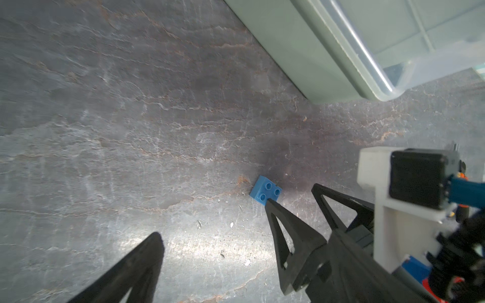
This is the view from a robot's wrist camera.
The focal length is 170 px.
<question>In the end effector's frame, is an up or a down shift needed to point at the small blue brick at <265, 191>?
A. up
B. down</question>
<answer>B</answer>
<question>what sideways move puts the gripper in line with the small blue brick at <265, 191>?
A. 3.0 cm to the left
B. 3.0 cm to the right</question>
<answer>B</answer>
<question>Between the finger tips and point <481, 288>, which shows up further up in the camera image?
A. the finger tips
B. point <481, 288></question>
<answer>A</answer>
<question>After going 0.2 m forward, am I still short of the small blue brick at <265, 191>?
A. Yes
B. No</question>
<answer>B</answer>
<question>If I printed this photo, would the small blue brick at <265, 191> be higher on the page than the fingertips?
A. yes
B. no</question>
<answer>A</answer>
